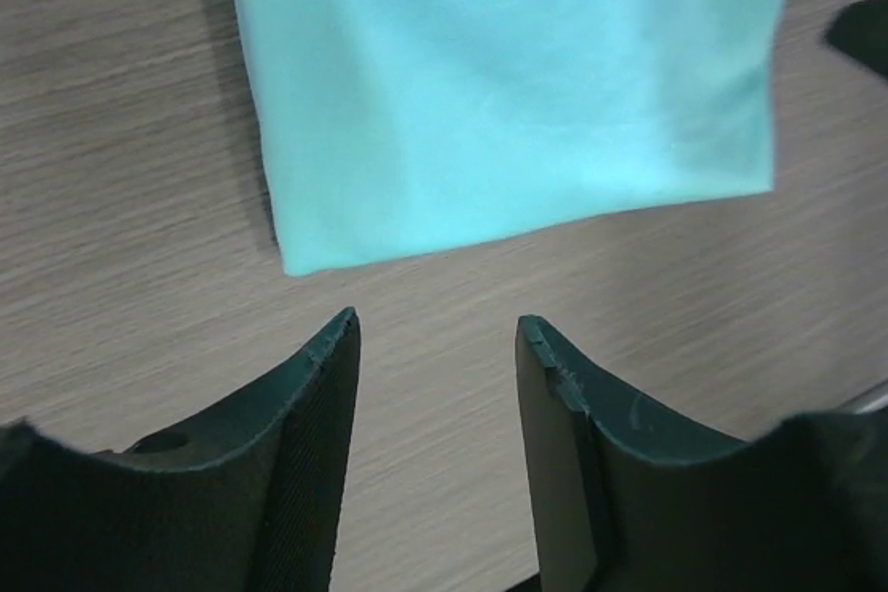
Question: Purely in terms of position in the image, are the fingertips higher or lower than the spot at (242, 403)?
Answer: In the image, the fingertips appear higher than the spot at (242, 403).

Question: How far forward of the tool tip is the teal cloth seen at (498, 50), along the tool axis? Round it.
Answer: It's 12 centimetres.

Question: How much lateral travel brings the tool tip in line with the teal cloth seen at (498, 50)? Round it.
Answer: My estimate is 2 centimetres to the right.

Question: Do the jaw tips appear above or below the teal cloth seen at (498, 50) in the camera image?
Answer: The jaw tips appear below the teal cloth seen at (498, 50) in the camera image.

